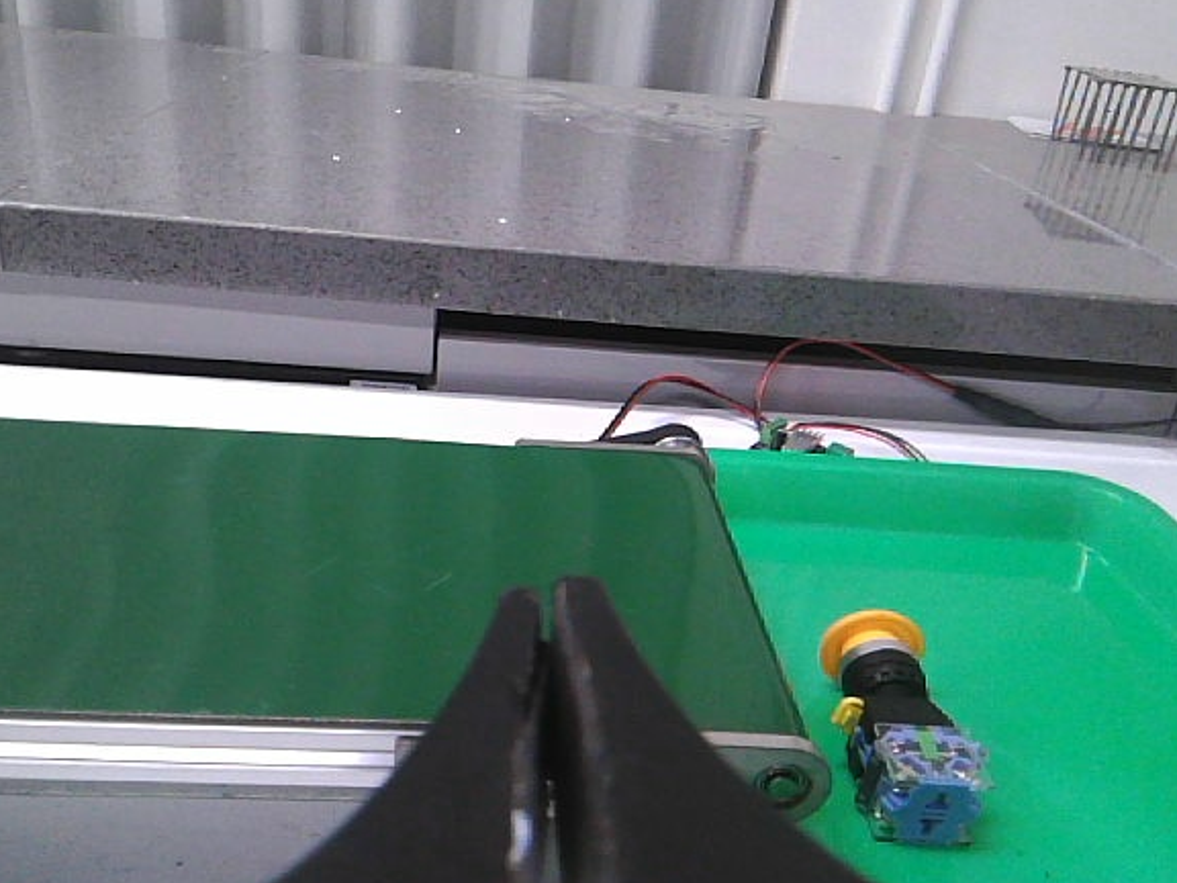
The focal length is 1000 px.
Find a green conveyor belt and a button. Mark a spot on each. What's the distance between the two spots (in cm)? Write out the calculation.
Green conveyor belt: at (307, 569), depth ≈ 31.2 cm
Button: at (900, 724), depth ≈ 33.1 cm
Offset across the image ≈ 19.7 cm
Depth offset = 33.1 − 31.2 = 1.9 cm
Straight-line distance = √(offset across the image² + depth offset²) = √(19.7² + 1.9²) = 19.8 cm
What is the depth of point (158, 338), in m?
0.56
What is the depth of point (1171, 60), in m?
1.09
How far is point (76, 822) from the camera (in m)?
0.27
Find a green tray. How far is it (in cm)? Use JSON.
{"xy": [1043, 538], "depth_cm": 48.6}
